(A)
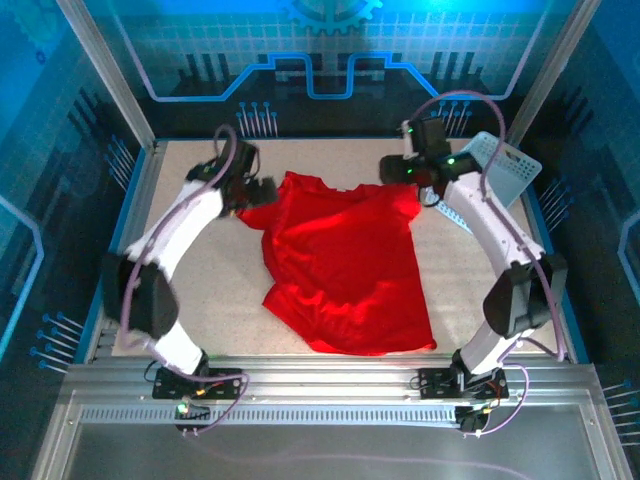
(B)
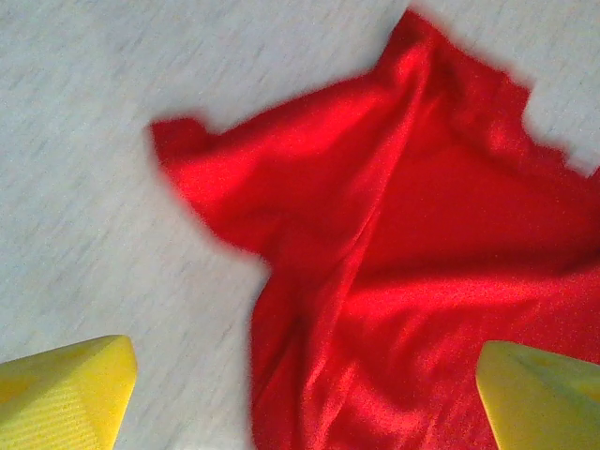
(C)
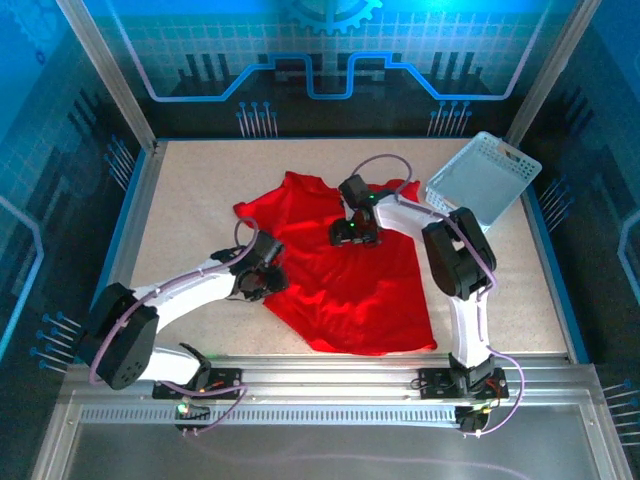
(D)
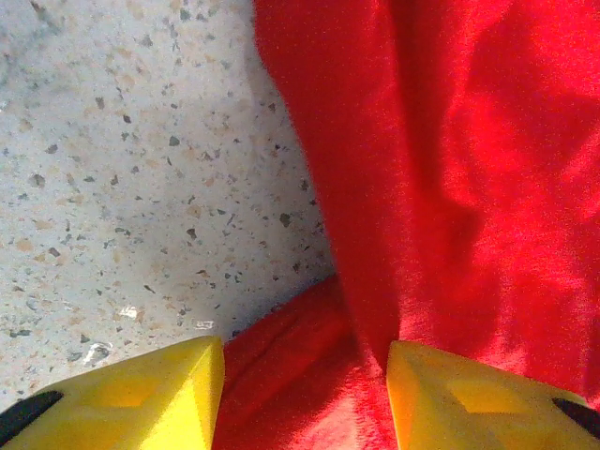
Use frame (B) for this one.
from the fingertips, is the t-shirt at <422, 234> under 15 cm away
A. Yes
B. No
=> B. No
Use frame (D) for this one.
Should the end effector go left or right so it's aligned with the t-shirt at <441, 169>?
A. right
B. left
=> A. right
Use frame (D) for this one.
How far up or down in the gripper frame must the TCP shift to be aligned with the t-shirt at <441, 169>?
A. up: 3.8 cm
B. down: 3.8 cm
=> A. up: 3.8 cm
